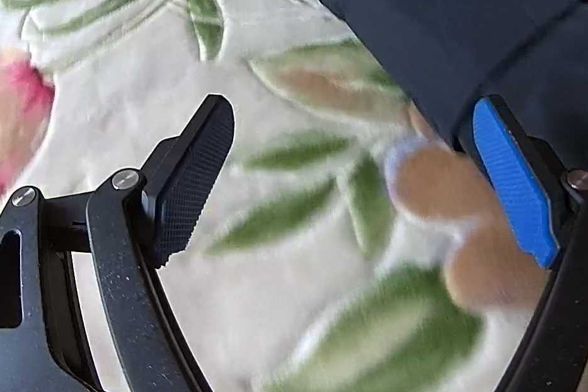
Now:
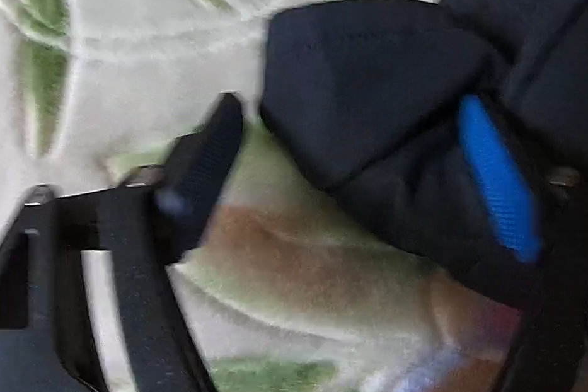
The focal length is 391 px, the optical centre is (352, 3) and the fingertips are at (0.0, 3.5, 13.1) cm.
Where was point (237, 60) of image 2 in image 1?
[315, 23]
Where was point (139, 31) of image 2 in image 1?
[260, 13]
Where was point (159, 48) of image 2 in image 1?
[272, 19]
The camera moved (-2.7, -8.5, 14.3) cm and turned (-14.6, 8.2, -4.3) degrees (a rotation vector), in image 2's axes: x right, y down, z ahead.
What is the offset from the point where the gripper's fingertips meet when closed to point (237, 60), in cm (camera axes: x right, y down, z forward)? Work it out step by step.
Match in image 1: (315, 23)
Lens distortion: small
Without the rotation = (315, 23) rotated by (14.6, -8.2, 4.3) degrees = (258, -84)
Disparity in y = -84 − 60 = -144 px
Pixels from centre = -84 − 3 = -87 px
Depth = (focal length × move down − pixels from centre × move ahead) / disparity = (391 × (-8.5) − (-87) × 14.3) / (-144) = (-3323.5 − (-1244.1)) / (-144) = -2079.4 / (-144) = 14.4 cm
Right of the camera ≈ -4.4 cm
Down from the camera ≈ 2.2 cm
Offset = (right, down, depth) − fingertips = (-4.4, 2.2, 14.4) − (0.0, 3.5, 13.1) = (-4.4, -1.3, 1.3) cm
Between the fingers? no
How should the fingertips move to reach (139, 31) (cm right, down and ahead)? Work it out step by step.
Match in image 1: (260, 13)
Lens distortion: large, but it mostly cancels out here
Without the rotation = (260, 13) rotated by (14.6, -8.2, 4.3) degrees = (198, -100)
Disparity in y = -100 − 31 = -131 px
Pixels from centre = -100 − 3 = -103 px
Depth = (focal length × move down − pixels from centre × move ahead) / disparity = (391 × (-8.5) − (-103) × 14.3) / (-131) = (-3323.5 − (-1472.9)) / (-131) = -1850.6 / (-131) = 14.1 cm
Right of the camera ≈ -8.6 cm
Down from the camera ≈ 1.1 cm
Offset = (right, down, depth) − fingertips = (-8.6, 1.1, 14.1) − (0.0, 3.5, 13.1) = (-8.6, -2.4, 1.0) cm
Between the fingers? no
